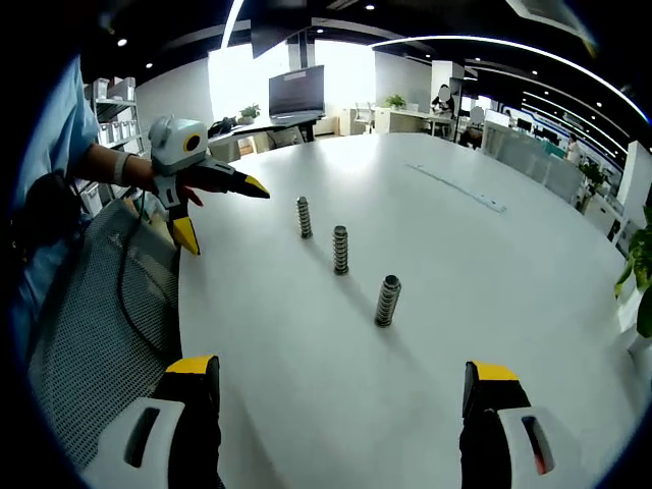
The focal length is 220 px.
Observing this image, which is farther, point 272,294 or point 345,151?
point 345,151

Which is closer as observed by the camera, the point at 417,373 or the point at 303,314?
the point at 417,373

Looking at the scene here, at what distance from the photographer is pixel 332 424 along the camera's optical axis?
13.1 cm

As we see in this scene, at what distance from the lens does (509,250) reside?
10.59 inches

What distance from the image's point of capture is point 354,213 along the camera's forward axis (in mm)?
346

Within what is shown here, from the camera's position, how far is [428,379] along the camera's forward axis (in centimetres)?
15.3

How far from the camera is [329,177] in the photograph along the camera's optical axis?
1.540ft

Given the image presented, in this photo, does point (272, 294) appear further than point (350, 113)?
No

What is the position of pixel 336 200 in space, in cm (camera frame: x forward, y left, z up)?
(38.2, -0.1, 10.9)

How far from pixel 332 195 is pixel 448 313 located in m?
0.297

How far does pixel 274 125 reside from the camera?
2.278 ft

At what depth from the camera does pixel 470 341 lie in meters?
0.173

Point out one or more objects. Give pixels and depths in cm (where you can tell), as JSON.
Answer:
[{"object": "white power strip", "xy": [455, 187], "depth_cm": 43.4}, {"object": "mesh chair", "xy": [93, 337]}]

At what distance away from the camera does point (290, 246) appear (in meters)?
0.290

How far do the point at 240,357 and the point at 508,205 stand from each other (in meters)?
0.590

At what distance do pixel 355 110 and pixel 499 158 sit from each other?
3849 mm

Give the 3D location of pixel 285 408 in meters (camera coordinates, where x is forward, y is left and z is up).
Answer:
(0.141, 0.041, -0.119)

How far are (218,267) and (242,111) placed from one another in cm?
362.9
